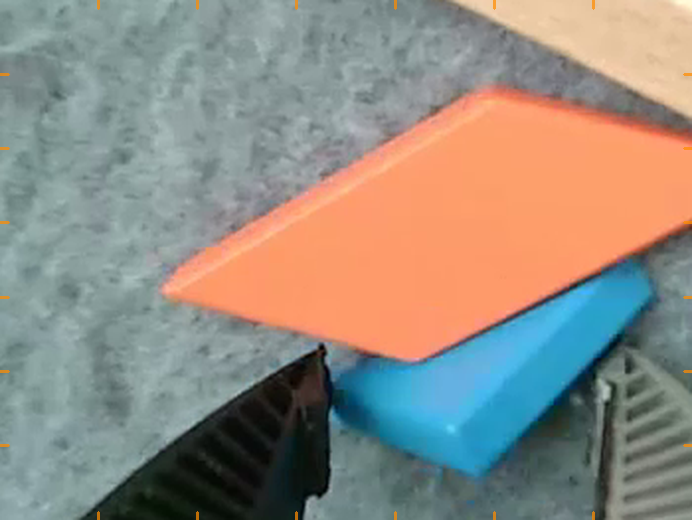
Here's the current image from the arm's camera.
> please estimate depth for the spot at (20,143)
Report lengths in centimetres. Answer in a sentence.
The spot at (20,143) lies at roughly 12.1 centimetres from the camera.
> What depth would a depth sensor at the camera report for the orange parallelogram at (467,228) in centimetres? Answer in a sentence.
From the viewpoint of this photo, the orange parallelogram at (467,228) is 10.5 centimetres away.
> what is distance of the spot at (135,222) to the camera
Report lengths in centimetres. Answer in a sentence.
The distance from the camera to the spot at (135,222) is 12.3 centimetres.
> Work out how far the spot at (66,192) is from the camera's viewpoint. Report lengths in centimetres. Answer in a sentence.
Along the camera's viewing axis, the spot at (66,192) is 12.3 centimetres out.
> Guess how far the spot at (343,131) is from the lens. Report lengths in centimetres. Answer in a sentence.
Measured from the camera, the spot at (343,131) is 11.3 centimetres away.
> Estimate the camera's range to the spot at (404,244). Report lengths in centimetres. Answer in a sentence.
The spot at (404,244) is at a depth of 10.7 centimetres.
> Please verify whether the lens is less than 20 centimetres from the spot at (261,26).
Yep.
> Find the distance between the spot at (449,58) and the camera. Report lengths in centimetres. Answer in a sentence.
The z-distance from the camera to the spot at (449,58) is 10.8 centimetres.
